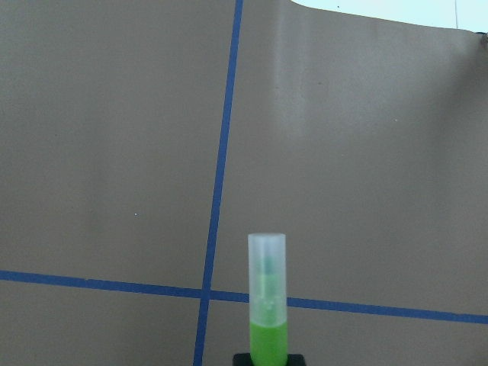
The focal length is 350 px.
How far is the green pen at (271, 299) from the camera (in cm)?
15.6
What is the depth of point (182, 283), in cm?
40.6
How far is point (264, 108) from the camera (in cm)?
46.2
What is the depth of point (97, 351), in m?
0.382
